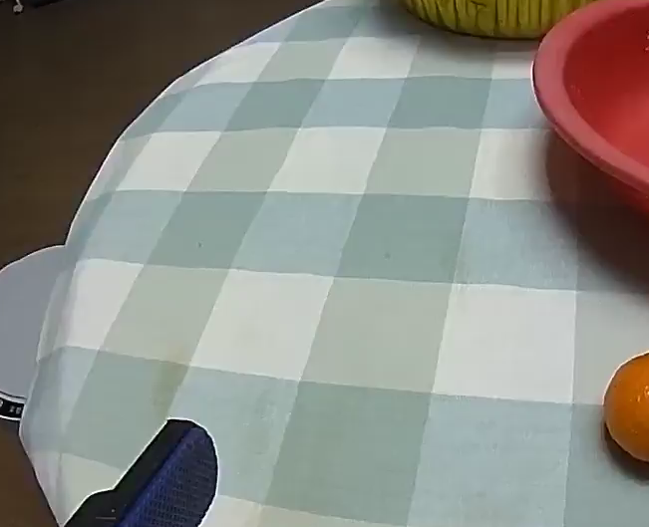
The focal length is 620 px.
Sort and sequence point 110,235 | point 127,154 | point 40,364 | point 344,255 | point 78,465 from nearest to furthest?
point 78,465 → point 344,255 → point 40,364 → point 110,235 → point 127,154

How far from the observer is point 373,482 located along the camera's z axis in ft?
0.699

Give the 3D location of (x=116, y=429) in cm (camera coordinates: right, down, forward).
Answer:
(-9.5, 7.2, 25.5)

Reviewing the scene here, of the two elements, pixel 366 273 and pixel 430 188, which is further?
pixel 430 188

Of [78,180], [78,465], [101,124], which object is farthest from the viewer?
[101,124]

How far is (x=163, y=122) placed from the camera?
1.339ft

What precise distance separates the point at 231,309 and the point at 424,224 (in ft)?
0.325

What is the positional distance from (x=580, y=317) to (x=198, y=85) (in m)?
0.317

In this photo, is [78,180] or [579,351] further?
[78,180]

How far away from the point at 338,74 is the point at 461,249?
179 millimetres

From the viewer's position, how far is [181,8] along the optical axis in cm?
179.2

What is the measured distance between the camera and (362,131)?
0.348m

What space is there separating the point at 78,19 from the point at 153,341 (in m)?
2.121

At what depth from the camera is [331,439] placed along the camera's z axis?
0.750 ft

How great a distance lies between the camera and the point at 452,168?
311 mm

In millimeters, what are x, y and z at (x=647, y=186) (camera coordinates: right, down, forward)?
(116, -28, 199)

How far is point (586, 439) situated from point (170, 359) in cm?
18.0

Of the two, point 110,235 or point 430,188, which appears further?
point 110,235

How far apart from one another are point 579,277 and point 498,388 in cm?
6.5

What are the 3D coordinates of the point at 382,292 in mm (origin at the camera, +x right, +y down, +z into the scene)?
(25, 13, 269)

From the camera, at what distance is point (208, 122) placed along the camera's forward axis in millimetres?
394

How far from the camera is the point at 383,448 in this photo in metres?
0.221

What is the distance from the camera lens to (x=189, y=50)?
1.577m
